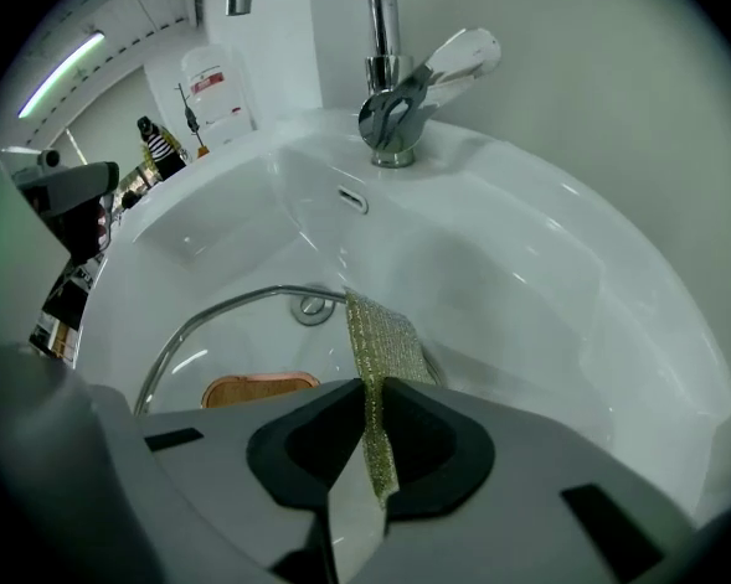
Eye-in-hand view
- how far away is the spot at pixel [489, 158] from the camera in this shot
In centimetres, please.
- Approximately 12.9 centimetres.
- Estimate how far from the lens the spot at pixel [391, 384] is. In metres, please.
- Approximately 0.096 metres.
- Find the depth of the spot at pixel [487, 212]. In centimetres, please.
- Approximately 12.9 centimetres.
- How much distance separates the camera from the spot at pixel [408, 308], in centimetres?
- Approximately 19.5 centimetres.
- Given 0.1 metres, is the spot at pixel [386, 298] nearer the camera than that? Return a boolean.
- False
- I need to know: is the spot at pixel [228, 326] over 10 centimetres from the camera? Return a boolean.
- True
